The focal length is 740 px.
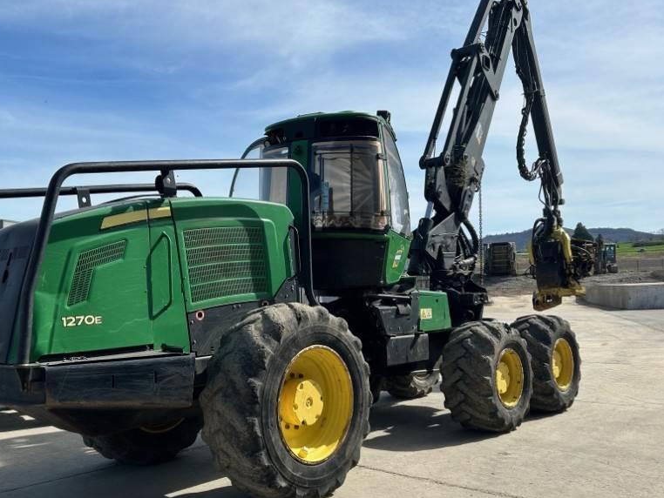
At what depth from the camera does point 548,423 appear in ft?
25.9

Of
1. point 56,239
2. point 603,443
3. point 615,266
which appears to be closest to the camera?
point 56,239

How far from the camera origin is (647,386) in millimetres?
10434

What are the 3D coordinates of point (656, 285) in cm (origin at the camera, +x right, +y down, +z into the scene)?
(1222, 137, 2855)

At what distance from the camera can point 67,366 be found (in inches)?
168

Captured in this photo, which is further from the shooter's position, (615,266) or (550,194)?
(615,266)

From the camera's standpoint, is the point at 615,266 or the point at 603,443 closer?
the point at 603,443

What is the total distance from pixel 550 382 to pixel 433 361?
1298 millimetres

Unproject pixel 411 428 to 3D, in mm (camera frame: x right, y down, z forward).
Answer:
(835, 1890, 7816)

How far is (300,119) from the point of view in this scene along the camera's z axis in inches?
279

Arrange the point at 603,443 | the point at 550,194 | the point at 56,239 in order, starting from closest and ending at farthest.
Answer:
the point at 56,239
the point at 603,443
the point at 550,194

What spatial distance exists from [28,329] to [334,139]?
11.6ft

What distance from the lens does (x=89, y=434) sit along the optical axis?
4.93 metres

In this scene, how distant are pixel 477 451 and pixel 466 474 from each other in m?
0.83

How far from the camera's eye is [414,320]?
7335mm

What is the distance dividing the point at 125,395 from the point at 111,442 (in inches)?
79.6

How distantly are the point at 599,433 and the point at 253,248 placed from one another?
407 centimetres

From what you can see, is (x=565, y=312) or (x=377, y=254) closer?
(x=377, y=254)

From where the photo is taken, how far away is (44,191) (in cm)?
573

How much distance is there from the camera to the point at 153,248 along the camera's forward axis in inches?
193

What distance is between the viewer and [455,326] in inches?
355

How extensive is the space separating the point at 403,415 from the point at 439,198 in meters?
2.79

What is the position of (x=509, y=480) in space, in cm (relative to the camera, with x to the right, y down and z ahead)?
(133, 174, 562)
